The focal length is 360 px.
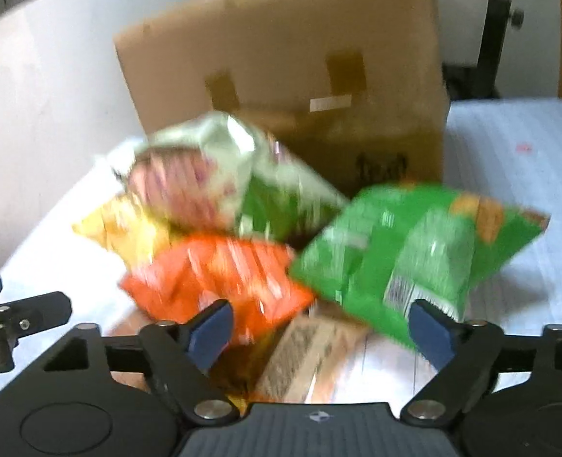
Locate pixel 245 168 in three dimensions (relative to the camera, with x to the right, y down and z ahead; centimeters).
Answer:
(-2.3, -3.7, 22.1)

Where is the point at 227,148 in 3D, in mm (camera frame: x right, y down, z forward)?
(-32, -47, 209)

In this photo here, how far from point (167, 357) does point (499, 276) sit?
24.6 centimetres

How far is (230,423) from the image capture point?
2.22 inches

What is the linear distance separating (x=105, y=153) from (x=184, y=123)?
0.968 metres

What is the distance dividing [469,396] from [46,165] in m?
1.276

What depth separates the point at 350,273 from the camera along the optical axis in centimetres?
20.8

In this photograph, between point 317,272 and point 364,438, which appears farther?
point 317,272

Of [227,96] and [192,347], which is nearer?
[192,347]

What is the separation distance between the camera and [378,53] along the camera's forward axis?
22.9 cm

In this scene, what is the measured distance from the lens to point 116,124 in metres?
1.111

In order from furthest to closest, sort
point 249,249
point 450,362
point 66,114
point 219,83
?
point 66,114, point 219,83, point 249,249, point 450,362

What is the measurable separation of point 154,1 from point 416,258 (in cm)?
125.8

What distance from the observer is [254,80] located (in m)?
0.273

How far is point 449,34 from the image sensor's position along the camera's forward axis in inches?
42.27

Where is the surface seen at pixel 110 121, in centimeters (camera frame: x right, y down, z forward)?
(-59.2, -35.5, 109.4)

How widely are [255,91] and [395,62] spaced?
0.115 m

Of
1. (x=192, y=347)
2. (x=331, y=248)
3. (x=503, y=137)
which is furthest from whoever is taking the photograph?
(x=503, y=137)

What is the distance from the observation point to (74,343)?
79mm

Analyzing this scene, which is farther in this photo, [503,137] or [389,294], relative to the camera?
[503,137]

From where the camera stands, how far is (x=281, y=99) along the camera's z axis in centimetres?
27.8

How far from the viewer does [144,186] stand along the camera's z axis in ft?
0.777

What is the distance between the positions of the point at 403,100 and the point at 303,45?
0.086m
